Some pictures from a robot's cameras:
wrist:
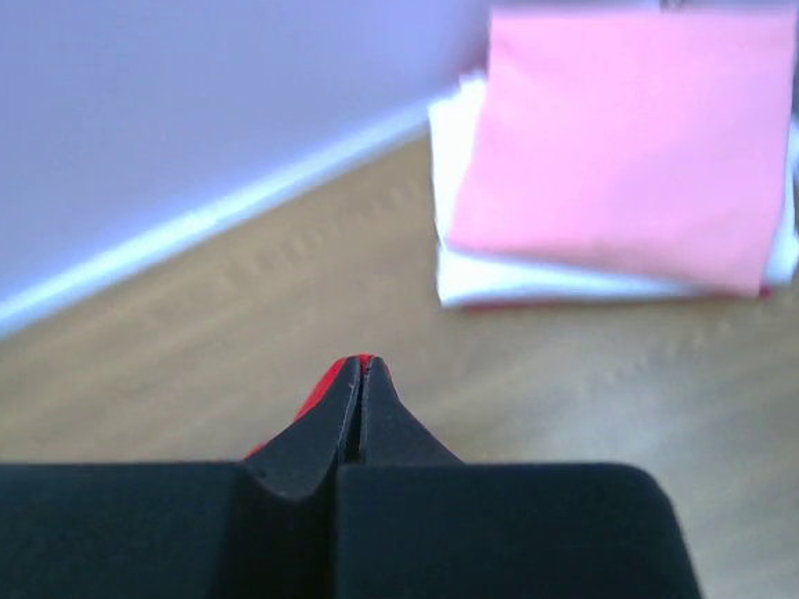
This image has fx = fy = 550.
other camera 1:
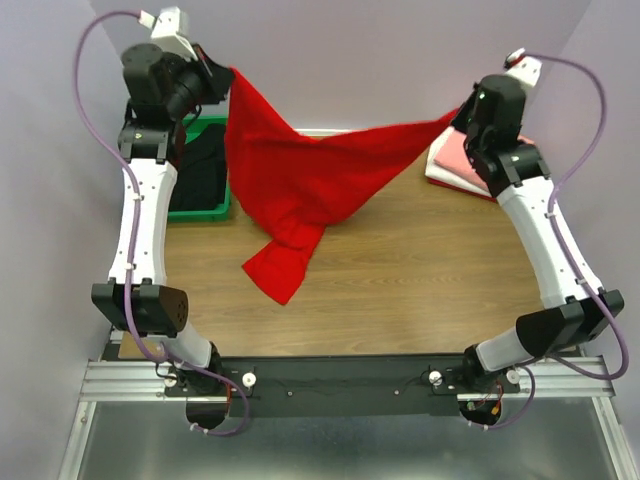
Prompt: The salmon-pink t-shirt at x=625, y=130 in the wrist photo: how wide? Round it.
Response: roughly 22 centimeters

